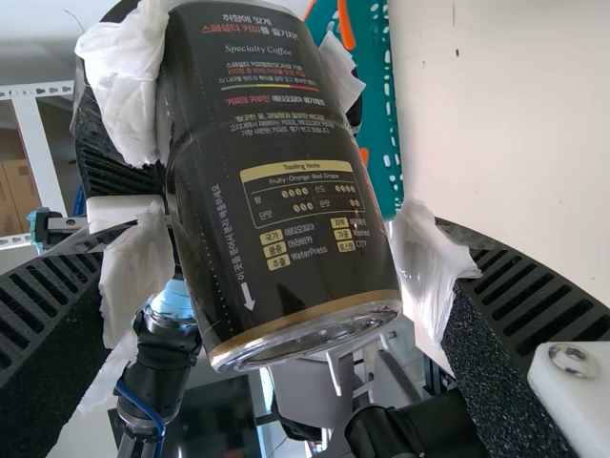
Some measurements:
distance from camera to the surface at (339, 179) (centimetres)	10.5
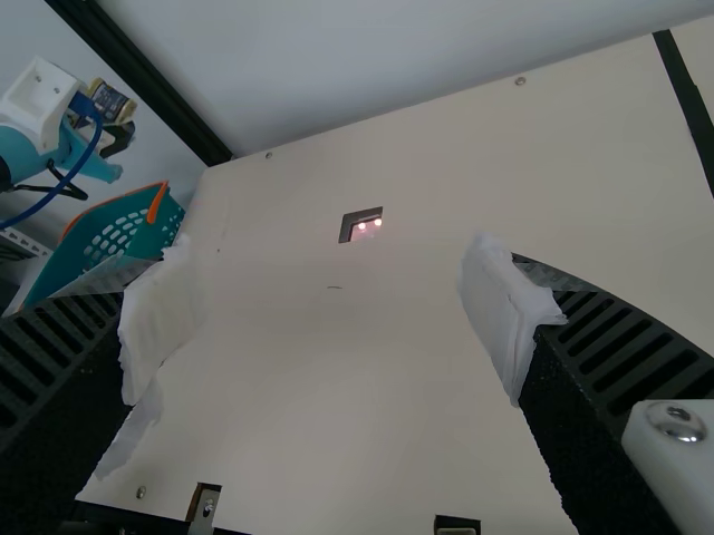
distance from camera to the surface at (321, 301) (centimetres)	55.8
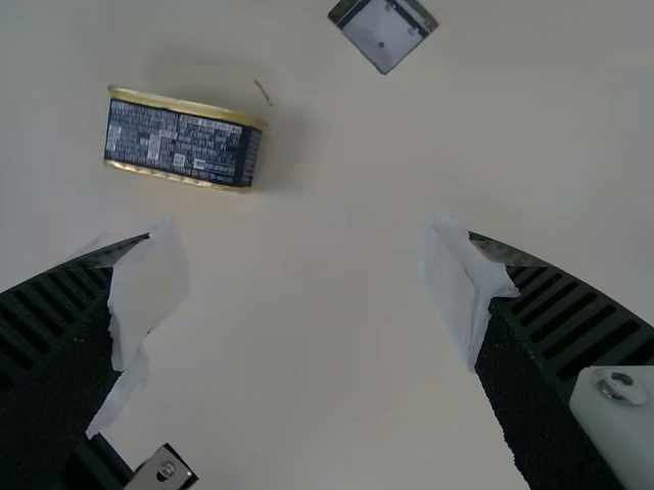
distance from camera to the surface at (324, 389) (centimetres)	30.2
